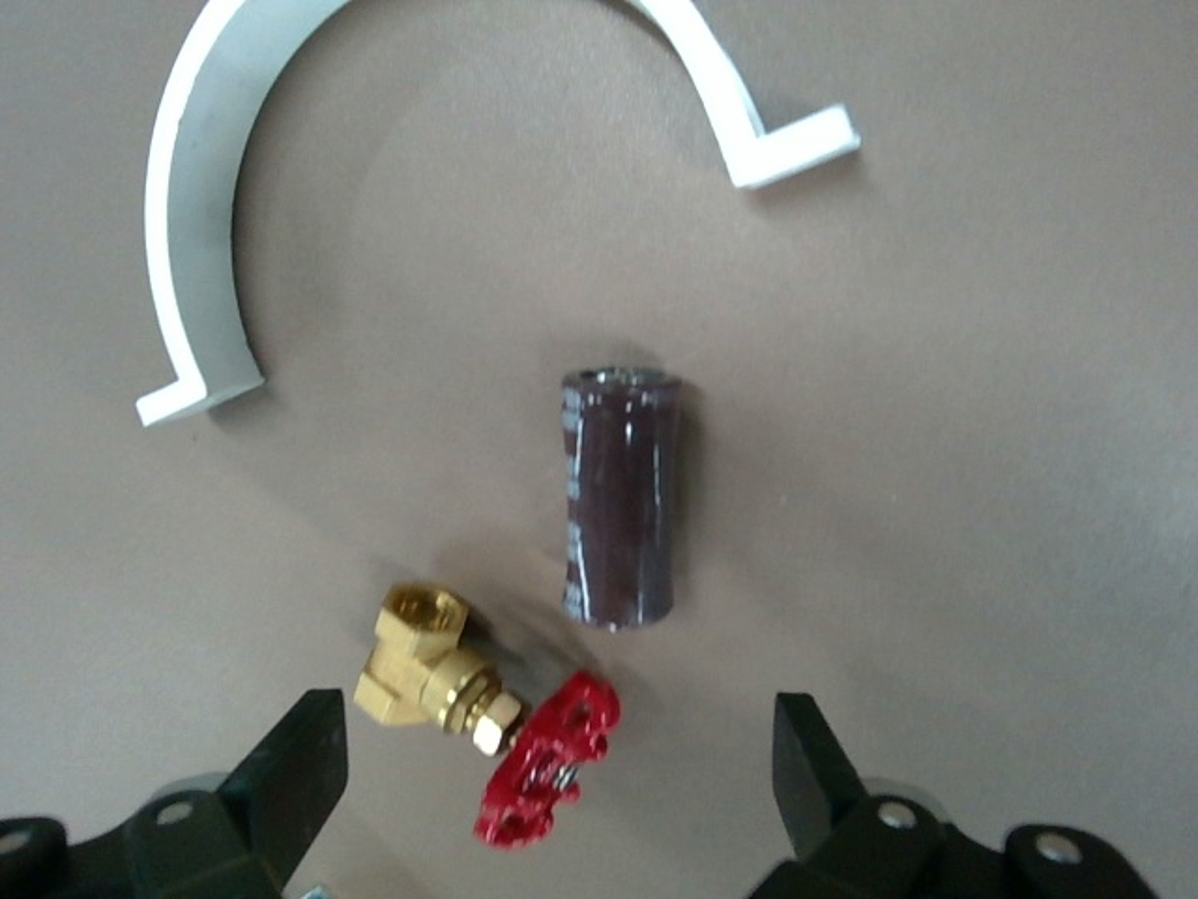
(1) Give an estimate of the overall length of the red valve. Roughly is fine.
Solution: 5 cm
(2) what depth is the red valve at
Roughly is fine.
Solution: 18 cm
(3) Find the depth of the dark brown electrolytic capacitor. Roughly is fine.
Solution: 17 cm
